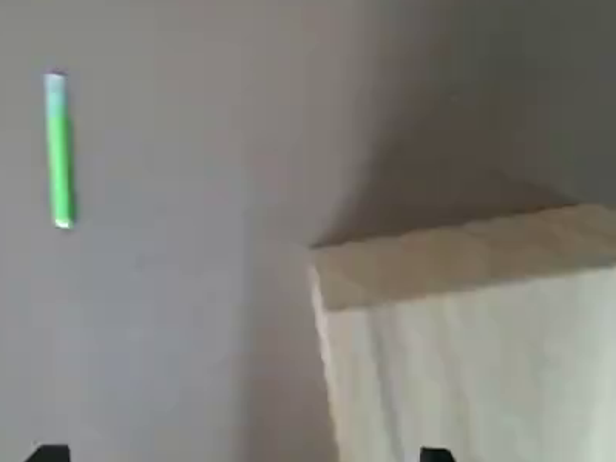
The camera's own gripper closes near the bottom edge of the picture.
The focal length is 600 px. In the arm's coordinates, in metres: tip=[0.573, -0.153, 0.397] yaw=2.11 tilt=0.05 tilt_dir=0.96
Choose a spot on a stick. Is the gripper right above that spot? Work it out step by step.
Stick: pixel (60, 170)
Where the gripper would land: (269, 242)
Offset right in the picture ≈ -0.185 m
Offset up in the picture ≈ 0.066 m
Picture right, in the arm's axes = (cos(yaw), sin(yaw)) = (cos(2.11), sin(2.11)) = (-0.513, 0.858)
Picture up, in the arm's axes = (-sin(yaw), cos(yaw)) = (-0.858, -0.513)
Move = offset right · picture right + offset up · picture up = -0.185 · (-0.513, 0.858) + 0.066 · (-0.858, -0.513) = (0.038, -0.193) m
Goal = tip + move = (0.573, -0.153) + (0.038, -0.193) = (0.611, -0.346) m
Length of the move = √(0.038² + (-0.193)²) = 0.197 m
Lined up (within 0.02 m)? 0.197 ≥ 0.02, so no
